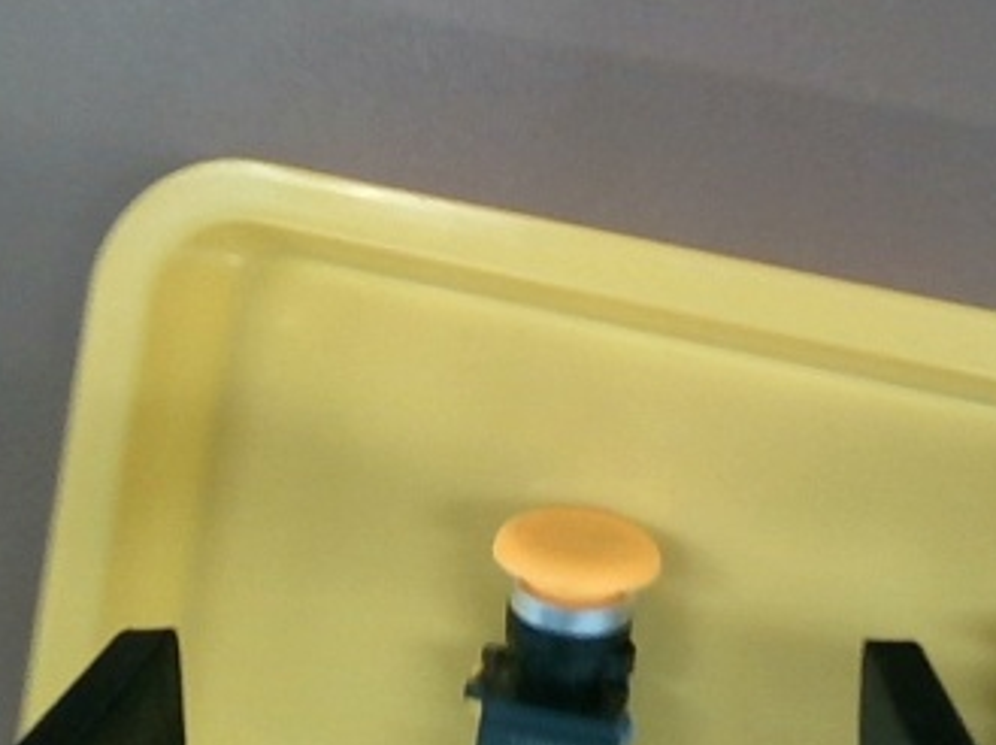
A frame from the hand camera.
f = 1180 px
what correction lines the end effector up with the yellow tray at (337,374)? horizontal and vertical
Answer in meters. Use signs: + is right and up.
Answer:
-0.057, +0.010
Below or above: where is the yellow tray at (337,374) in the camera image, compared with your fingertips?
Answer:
above
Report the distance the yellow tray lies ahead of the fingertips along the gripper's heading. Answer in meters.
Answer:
0.136
